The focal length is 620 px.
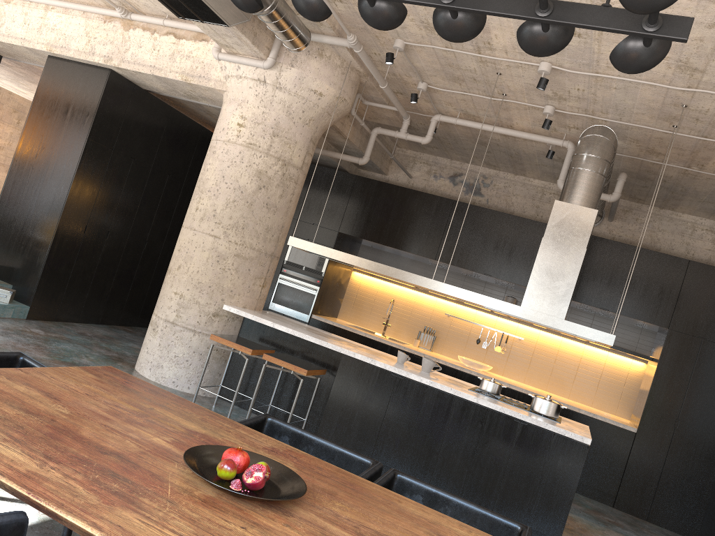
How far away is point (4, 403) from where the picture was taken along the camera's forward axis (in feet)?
7.01

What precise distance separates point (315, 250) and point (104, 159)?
124 inches

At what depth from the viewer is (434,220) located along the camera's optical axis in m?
8.32

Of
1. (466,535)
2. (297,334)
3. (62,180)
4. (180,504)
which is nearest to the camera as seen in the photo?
(180,504)

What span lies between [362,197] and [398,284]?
1.54 meters

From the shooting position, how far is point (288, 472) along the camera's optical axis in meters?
2.26

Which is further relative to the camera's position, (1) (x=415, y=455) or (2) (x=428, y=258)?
(2) (x=428, y=258)

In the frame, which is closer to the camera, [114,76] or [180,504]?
[180,504]

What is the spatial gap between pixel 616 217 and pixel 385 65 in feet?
13.6

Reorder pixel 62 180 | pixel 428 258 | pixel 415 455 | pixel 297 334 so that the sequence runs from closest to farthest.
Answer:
1. pixel 415 455
2. pixel 297 334
3. pixel 62 180
4. pixel 428 258

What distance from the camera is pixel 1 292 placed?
677 cm

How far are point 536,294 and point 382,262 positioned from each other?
433 cm

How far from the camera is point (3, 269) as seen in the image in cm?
722

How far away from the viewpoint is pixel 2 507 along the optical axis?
2.94m

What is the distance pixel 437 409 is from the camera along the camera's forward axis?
5237mm

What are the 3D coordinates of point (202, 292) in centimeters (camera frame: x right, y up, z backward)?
(-153, -25, -613)

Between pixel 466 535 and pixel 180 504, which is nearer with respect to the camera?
pixel 180 504

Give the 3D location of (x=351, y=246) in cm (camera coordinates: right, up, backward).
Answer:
(-9, 33, -935)

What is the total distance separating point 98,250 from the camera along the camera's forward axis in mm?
7718

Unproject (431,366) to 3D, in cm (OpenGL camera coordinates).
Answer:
(70, -92, -580)

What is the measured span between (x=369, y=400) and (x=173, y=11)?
352 cm

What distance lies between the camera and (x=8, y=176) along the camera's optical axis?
24.3 feet

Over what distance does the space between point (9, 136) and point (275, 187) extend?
12527mm
